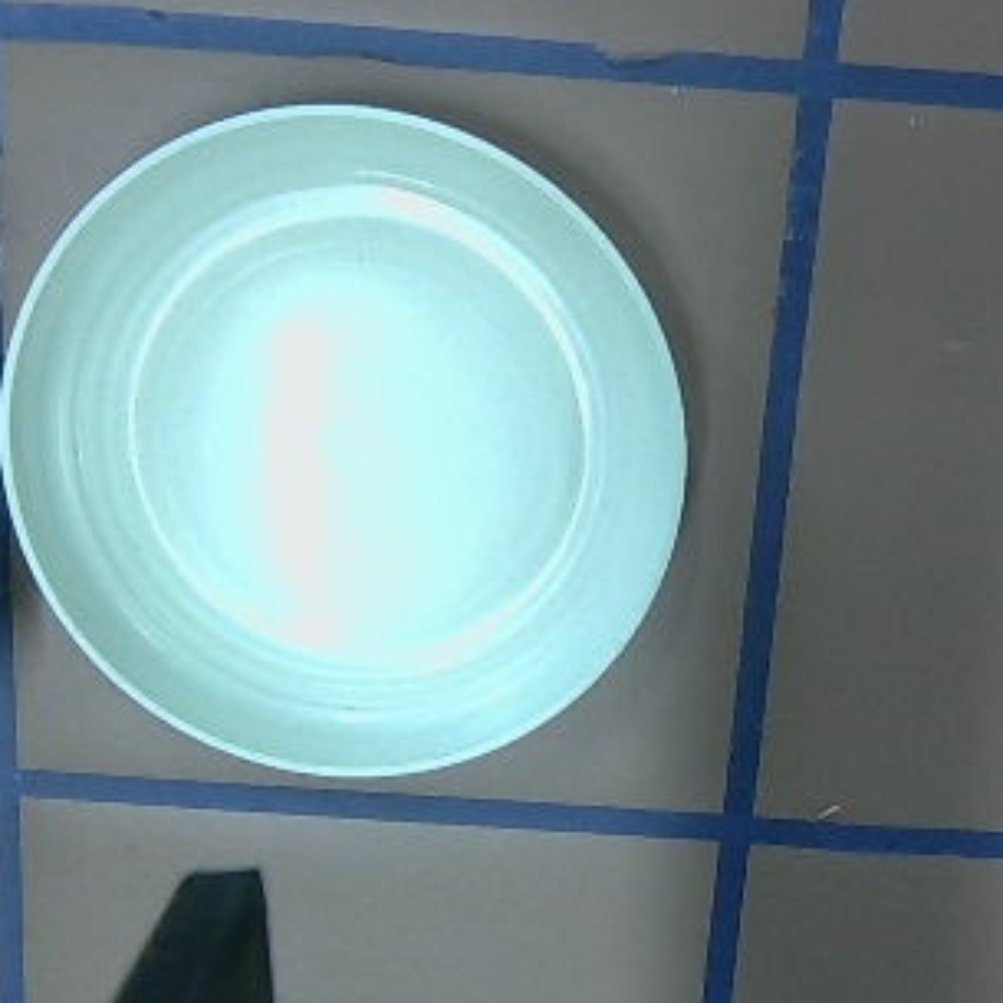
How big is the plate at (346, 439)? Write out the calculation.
Physical size ≈ 19.6 cm
Edges: (1, 440), (682, 440)
Apparent size = 682 - 1 = 681 px
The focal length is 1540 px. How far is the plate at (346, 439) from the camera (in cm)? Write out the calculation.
Distance from the camera = focal length × physical size / apparent size = 1540 × 19.6 / 681 = 44.3 cm
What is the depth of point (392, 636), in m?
0.475
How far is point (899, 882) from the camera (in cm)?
50.8
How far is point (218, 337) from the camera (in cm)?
45.0
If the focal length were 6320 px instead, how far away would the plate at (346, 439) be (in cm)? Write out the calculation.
Distance from the camera = focal length × physical size / apparent size = 6320 × 19.6 / 681 = 181.9 cm
